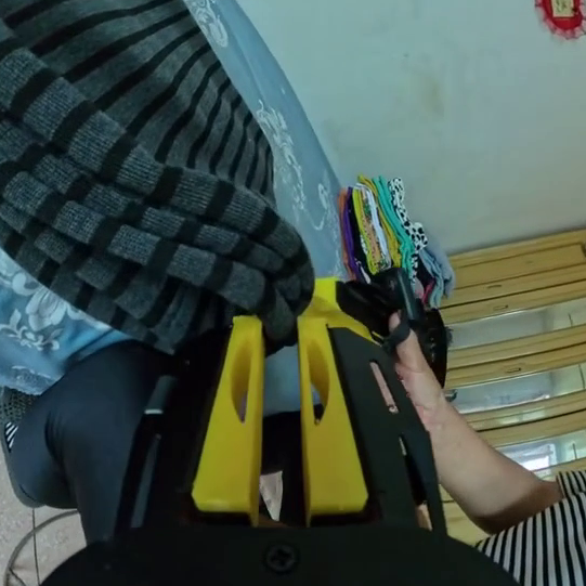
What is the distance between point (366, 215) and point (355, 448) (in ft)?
4.293

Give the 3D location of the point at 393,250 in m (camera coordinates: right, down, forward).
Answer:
(0.395, -0.171, 1.159)

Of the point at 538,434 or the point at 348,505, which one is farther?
the point at 538,434

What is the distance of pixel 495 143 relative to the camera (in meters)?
1.295

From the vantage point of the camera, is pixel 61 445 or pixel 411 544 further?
pixel 61 445

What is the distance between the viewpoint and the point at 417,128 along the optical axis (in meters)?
1.289

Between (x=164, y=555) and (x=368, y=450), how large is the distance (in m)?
0.053

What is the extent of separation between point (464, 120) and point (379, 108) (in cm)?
42.7

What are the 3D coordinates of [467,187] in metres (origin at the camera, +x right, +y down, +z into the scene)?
(1.022, -0.639, 1.585)

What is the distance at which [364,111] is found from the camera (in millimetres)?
1232

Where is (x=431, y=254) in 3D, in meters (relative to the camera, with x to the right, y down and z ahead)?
(0.844, -0.251, 1.751)

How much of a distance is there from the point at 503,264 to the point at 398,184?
3.942 ft

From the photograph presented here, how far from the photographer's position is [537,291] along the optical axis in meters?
1.692

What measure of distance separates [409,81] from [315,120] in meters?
0.454

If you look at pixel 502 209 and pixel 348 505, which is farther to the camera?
pixel 502 209

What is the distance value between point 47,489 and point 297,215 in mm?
800

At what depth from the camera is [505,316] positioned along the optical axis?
5.835ft

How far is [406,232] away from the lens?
46.64 inches

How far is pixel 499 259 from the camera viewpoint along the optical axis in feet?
6.241

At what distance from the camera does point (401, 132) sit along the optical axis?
1.323 m

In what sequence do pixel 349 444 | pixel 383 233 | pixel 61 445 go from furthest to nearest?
1. pixel 383 233
2. pixel 61 445
3. pixel 349 444

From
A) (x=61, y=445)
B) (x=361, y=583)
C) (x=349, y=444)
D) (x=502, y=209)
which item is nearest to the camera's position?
(x=361, y=583)

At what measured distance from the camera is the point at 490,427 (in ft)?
5.168
